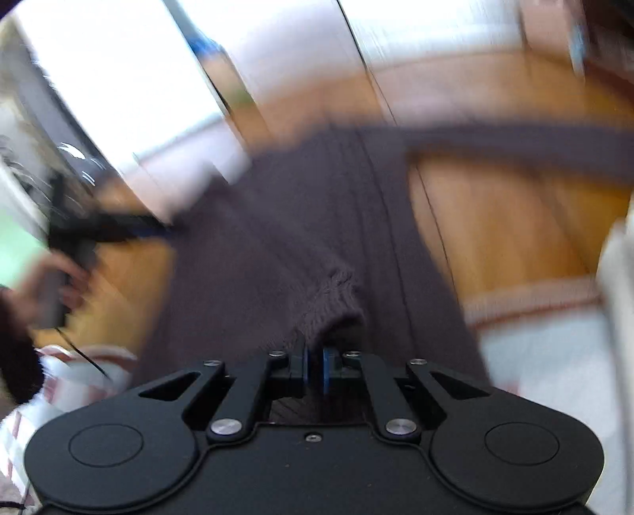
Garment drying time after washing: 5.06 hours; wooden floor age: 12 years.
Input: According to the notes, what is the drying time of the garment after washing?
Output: The garment's drying time after washing is 5.06 hours.
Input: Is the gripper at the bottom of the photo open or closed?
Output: The gripper is closed, with its jaws pinched together on the fabric.
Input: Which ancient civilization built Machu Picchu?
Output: The Inca
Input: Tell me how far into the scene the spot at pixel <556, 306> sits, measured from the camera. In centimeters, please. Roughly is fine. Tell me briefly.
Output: Maybe 18 cm.
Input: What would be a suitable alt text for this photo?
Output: A black gripper holds a dark knitted garment above a wooden floor, with a person's hand holding a black device at the left.
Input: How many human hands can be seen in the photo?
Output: One hand
